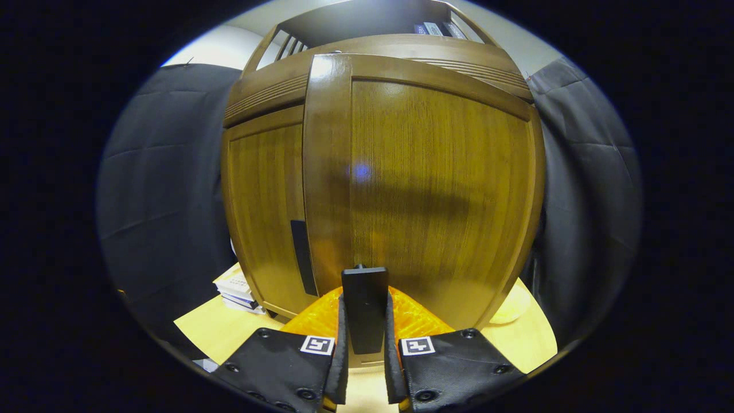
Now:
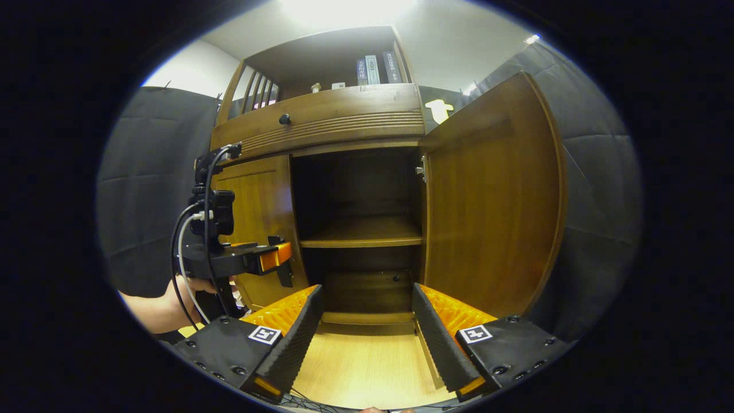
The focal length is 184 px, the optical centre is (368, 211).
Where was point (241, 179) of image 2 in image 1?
[260, 137]
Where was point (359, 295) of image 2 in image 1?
hidden
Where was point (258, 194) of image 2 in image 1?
[282, 156]
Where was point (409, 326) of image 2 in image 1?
hidden
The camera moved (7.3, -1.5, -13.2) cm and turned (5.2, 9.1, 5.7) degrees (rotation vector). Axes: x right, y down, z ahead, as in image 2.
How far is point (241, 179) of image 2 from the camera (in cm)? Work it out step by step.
In image 1: (260, 137)
Lens distortion: too large to triangulate
Depth by eye ≈ 35.7 cm
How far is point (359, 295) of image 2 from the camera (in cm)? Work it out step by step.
In image 1: hidden, so can't triangulate
Depth by eye ≈ 56.1 cm
